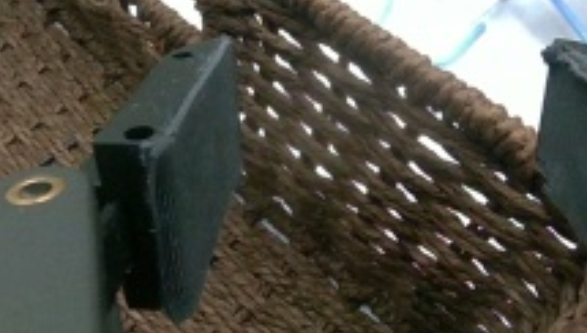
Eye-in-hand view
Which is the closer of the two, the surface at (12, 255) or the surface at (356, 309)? the surface at (12, 255)
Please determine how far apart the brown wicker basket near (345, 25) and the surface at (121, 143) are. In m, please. ~0.087m
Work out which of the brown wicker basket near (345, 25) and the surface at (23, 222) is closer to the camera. the surface at (23, 222)
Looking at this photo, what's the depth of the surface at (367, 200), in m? ~0.182m
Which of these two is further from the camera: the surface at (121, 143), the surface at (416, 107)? the surface at (416, 107)
